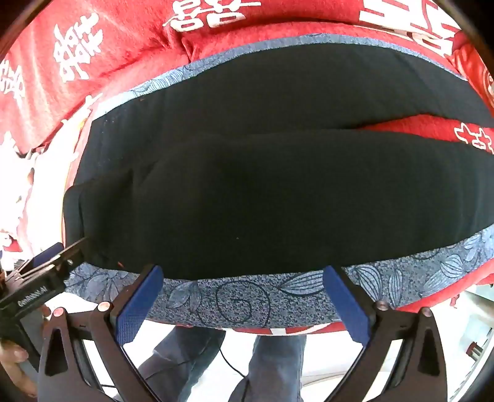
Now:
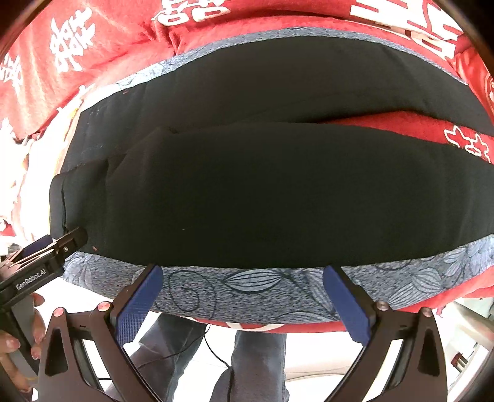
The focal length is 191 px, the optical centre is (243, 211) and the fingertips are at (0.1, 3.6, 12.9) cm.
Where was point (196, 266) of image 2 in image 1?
[248, 275]
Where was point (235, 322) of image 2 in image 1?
[285, 327]
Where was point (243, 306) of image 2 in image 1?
[298, 309]
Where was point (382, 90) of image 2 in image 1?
[402, 96]
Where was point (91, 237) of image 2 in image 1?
[113, 251]
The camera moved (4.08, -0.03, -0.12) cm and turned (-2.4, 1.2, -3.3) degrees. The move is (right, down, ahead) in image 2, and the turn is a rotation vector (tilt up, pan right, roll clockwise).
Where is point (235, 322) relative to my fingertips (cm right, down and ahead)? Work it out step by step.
Match in image 1: (285, 327)
Lens distortion: too large to triangulate
Estimated depth ~ 15.7 cm
Right of the camera ~ -0.8 cm
Down from the camera ~ 10.4 cm
From the fingertips = (right, down, depth) - fingertips = (-0.8, 10.4, 15.7) - (0.1, 3.6, 12.9) = (-0.9, 6.8, 2.8) cm
If I closed now, would that point be between the fingertips? no
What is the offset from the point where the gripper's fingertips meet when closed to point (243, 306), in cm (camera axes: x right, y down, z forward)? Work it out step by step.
Match in image 1: (298, 309)
Lens distortion: too large to triangulate
Estimated depth ~ 15.5 cm
Right of the camera ~ 0.0 cm
Down from the camera ~ 8.5 cm
From the fingertips = (right, down, depth) - fingertips = (0.0, 8.5, 15.5) - (0.1, 3.6, 12.9) = (-0.1, 4.9, 2.6) cm
If I closed now, would that point be between the fingertips? no
